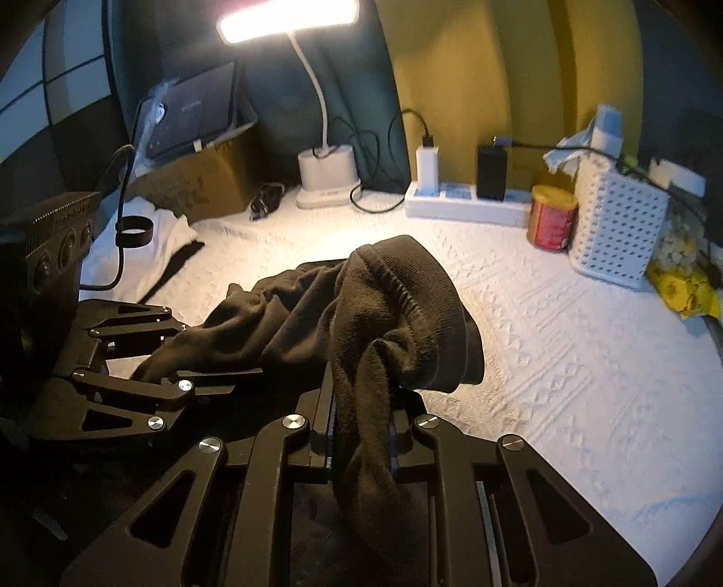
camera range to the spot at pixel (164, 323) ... 15.0 centimetres
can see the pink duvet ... No
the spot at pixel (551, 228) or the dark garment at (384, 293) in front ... The dark garment at (384, 293)
